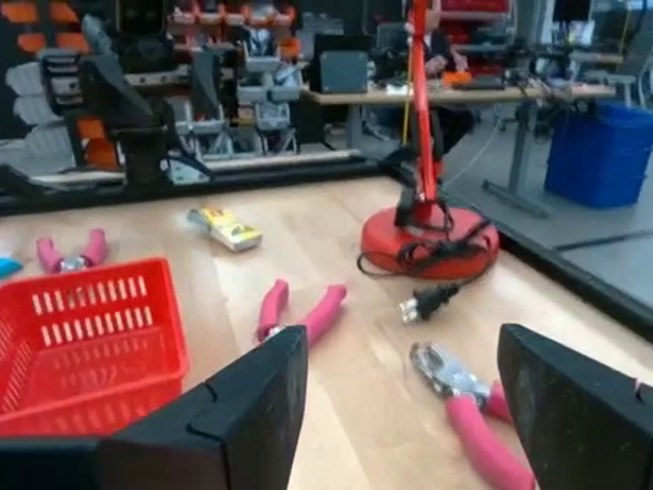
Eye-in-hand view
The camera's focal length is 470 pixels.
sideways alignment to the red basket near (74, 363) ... 0.21 m left
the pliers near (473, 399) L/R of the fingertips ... right
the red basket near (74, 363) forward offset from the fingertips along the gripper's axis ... 0.18 m
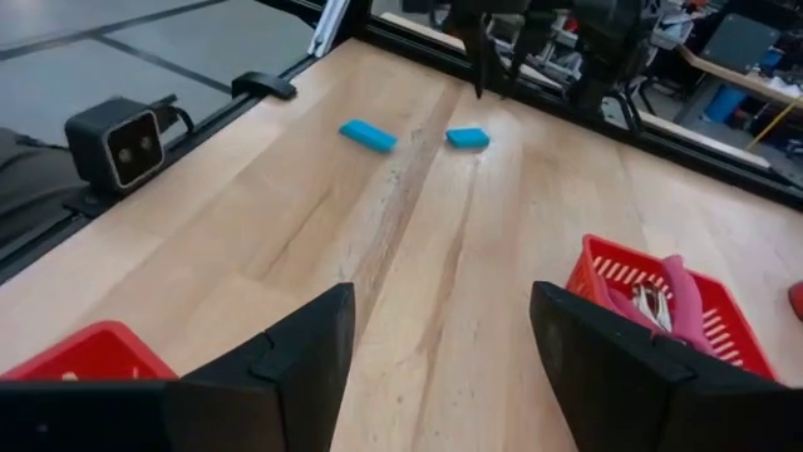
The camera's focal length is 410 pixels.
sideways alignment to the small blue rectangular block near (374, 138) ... 0.04 m left
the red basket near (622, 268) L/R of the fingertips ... right
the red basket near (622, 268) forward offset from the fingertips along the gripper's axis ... 0.17 m
